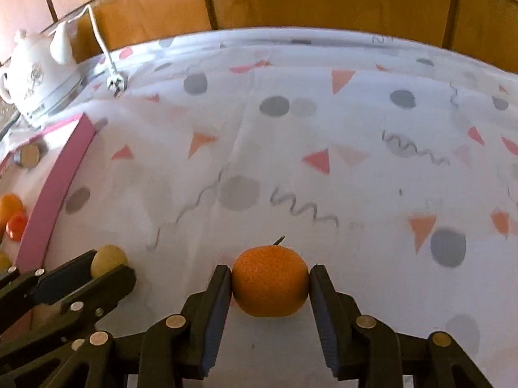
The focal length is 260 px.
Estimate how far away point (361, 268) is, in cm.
14.8
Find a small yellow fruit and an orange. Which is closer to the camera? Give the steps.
Small yellow fruit: pixel (108, 257), depth ≈ 13.6 cm
Orange: pixel (269, 276), depth ≈ 11.0 cm
Compare the depths: 11.0 < 13.6
Closer: orange
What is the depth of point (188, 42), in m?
0.35
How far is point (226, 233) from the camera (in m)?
0.17
